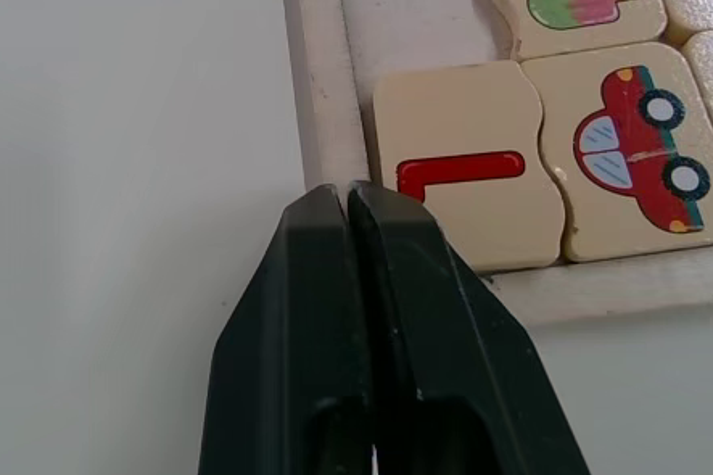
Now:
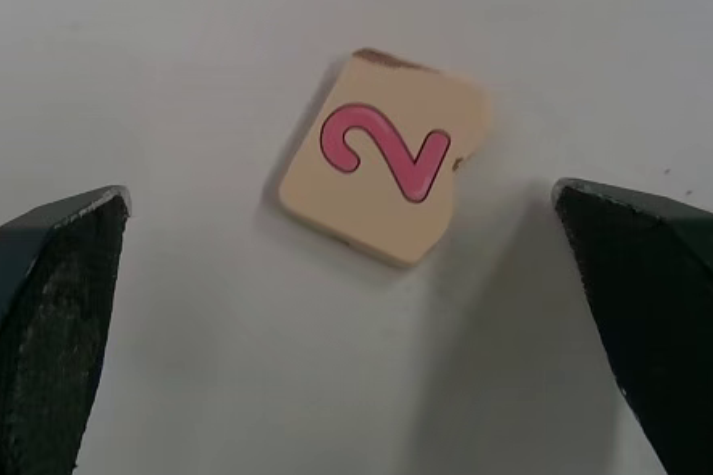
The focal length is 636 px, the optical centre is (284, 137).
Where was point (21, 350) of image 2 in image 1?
on the gripper
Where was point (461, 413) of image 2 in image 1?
out of view
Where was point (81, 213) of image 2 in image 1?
on the gripper
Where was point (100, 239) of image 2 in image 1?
on the gripper
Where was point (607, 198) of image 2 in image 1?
on the gripper
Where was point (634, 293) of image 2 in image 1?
on the gripper
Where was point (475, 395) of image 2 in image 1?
out of view
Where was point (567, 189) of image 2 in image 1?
on the gripper
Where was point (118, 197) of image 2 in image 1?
on the gripper
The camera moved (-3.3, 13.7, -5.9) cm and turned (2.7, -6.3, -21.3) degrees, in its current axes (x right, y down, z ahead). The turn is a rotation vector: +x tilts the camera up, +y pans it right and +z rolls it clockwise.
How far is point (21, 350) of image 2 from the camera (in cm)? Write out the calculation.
Match in image 1: it moves with the camera, so can't triangulate
Depth by eye ≈ 6.4 cm
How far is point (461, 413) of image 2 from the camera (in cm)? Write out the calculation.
Match in image 1: out of view, so can't triangulate
Depth by eye ≈ 9.2 cm
